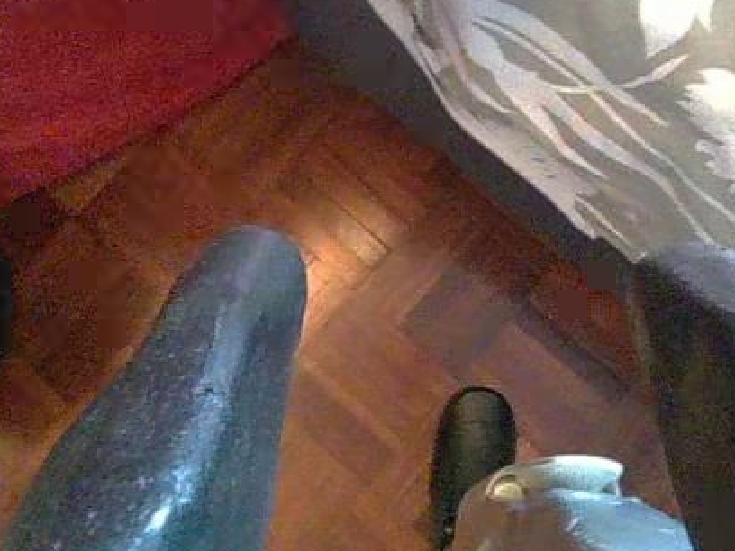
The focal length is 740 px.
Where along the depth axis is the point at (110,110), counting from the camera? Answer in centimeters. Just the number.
63.6

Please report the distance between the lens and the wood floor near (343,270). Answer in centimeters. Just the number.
70.7

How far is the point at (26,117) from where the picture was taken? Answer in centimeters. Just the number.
59.2

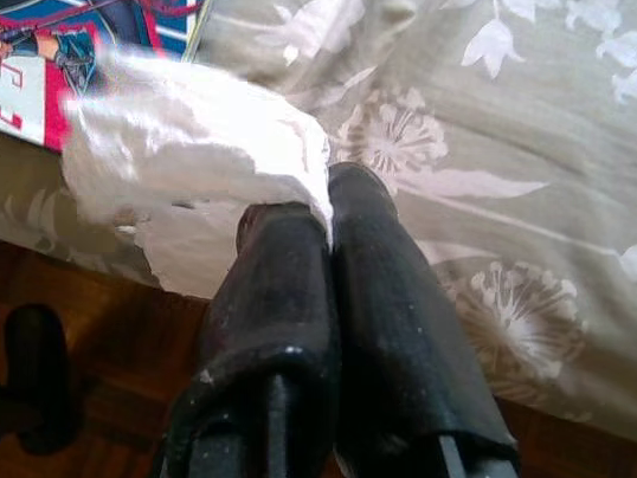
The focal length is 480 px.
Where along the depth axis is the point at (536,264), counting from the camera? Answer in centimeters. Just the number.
27.1

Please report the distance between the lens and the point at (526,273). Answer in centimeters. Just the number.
27.3

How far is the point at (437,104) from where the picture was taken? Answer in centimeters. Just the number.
26.5

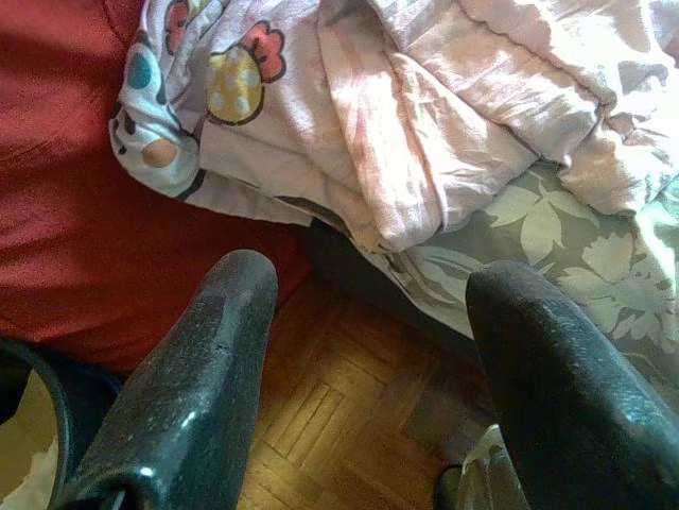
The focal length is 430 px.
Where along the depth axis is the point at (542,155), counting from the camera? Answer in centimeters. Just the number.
31.7

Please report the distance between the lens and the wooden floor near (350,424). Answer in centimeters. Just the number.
68.3

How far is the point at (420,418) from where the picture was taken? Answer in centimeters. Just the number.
67.2

